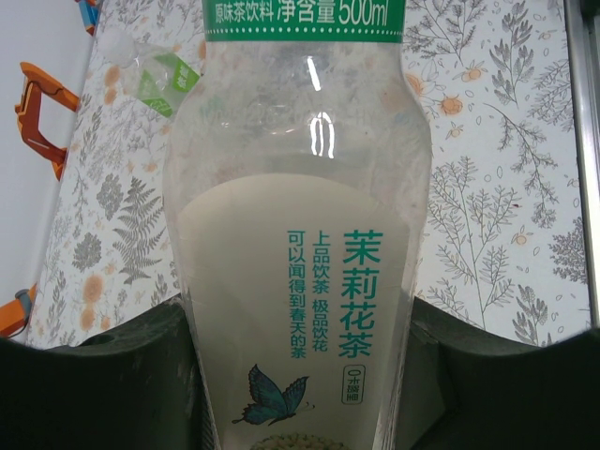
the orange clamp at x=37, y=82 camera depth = 0.623 m
